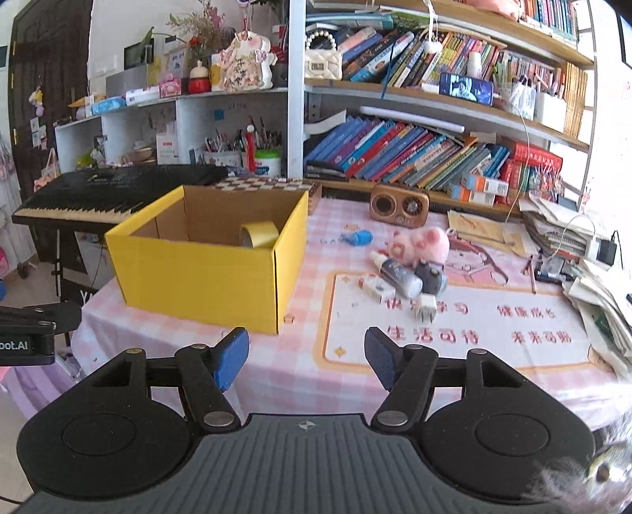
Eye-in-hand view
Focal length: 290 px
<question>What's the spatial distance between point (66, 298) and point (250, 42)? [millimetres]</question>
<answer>1299 mm</answer>
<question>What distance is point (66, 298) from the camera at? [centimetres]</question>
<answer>103.9 cm</answer>
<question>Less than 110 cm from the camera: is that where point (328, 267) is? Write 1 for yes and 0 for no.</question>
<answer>1</answer>
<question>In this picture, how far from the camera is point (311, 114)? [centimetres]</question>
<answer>95.4 cm</answer>
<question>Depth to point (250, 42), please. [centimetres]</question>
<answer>62.2 cm</answer>
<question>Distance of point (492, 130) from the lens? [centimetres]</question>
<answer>76.8 cm</answer>
